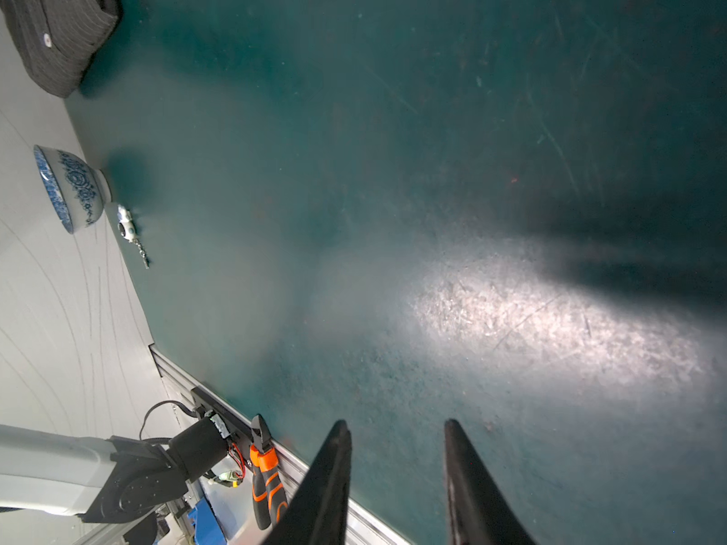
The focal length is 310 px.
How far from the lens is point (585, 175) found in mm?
100

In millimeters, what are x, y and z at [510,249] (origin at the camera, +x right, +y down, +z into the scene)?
(63, -9, 125)

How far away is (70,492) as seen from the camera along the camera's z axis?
13.61 inches

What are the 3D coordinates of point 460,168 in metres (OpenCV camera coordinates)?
(0.043, -0.042, 0.129)

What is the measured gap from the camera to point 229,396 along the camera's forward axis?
17.57 inches

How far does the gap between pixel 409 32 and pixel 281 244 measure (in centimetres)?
15.8

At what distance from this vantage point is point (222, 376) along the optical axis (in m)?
0.44

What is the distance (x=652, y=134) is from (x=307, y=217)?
17.5 cm

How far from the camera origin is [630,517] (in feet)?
0.41

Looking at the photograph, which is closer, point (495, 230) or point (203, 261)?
point (495, 230)

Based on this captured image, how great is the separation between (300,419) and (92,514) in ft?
0.84

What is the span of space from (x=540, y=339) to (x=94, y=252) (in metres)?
0.73

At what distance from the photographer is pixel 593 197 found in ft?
0.33

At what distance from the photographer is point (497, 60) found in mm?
107

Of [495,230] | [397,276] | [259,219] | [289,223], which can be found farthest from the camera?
[259,219]

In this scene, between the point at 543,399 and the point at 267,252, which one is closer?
the point at 543,399

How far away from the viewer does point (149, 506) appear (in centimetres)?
39.1

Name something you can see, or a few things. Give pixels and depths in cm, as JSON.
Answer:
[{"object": "blue-and-white bowl", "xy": [70, 189], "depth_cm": 46.0}]
